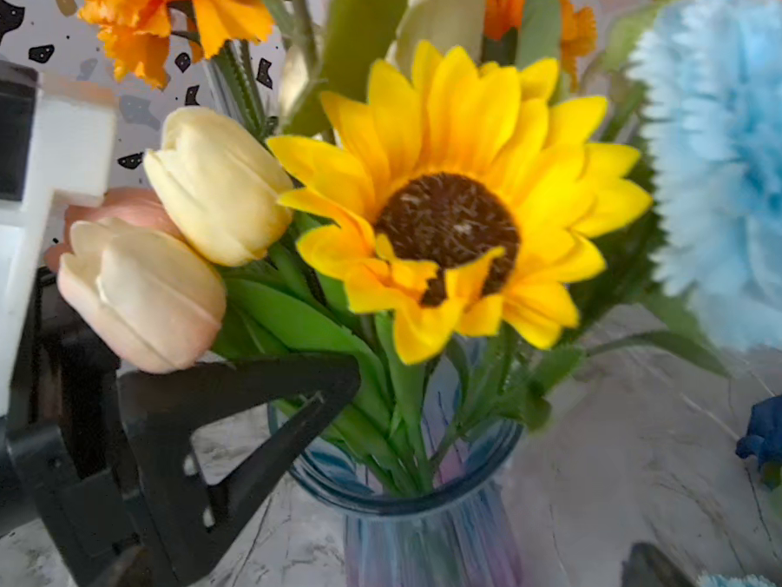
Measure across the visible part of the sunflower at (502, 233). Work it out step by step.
True size ~ 6.5 cm
Edges: (369, 82), (578, 319)
Size in the image = sqrt((578 - 369)**2 + (319 - 82)**2) = 316 px
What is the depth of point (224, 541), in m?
0.18
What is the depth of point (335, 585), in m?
0.38
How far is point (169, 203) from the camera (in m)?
0.16
